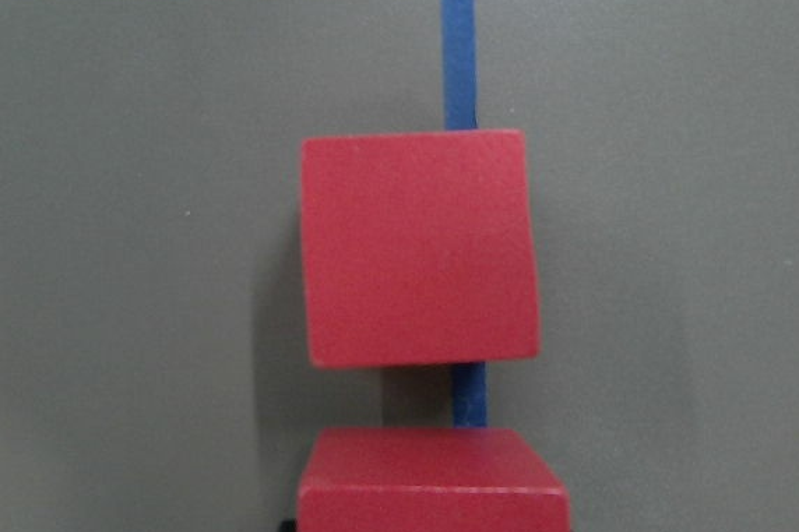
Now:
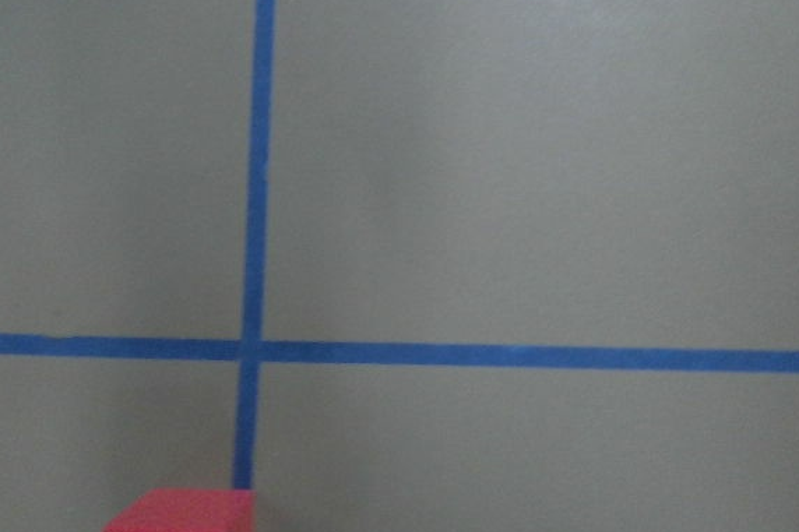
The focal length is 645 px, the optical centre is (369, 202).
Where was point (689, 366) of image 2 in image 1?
out of view
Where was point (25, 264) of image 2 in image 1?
out of view
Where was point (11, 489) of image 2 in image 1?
[75, 198]
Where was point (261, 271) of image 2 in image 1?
out of view
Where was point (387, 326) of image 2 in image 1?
out of view
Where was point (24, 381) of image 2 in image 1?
[87, 33]
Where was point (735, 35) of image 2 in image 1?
out of view
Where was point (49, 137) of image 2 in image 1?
out of view
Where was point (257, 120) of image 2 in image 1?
out of view
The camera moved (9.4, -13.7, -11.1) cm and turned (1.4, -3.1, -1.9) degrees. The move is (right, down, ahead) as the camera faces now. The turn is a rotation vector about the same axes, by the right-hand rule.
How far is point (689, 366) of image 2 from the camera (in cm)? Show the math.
Same point in image 1: out of view, so can't triangulate
Estimated depth ≈ 29.6 cm
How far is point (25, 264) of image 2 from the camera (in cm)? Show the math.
Same point in image 1: out of view, so can't triangulate
Estimated depth ≈ 32.0 cm
